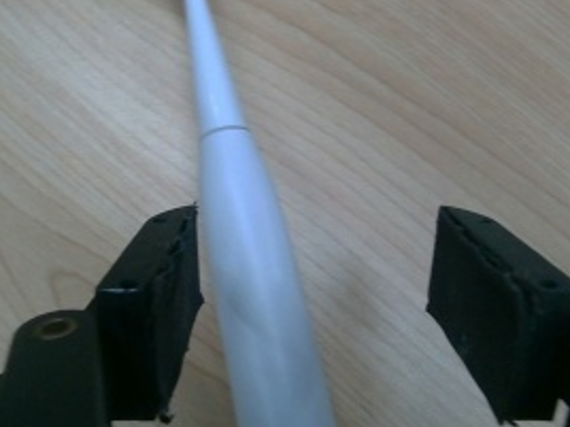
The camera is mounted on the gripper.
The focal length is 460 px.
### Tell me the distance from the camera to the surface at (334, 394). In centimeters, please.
The photo places the surface at (334, 394) at a depth of 13.7 cm.

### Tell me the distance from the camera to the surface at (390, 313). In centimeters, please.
The photo places the surface at (390, 313) at a depth of 14.4 cm.

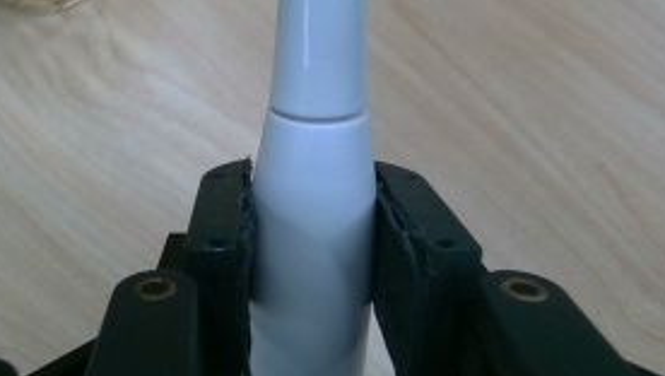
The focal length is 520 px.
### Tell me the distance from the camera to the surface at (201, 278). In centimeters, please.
The photo places the surface at (201, 278) at a depth of 7.4 cm.

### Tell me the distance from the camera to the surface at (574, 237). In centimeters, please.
The photo places the surface at (574, 237) at a depth of 23.9 cm.

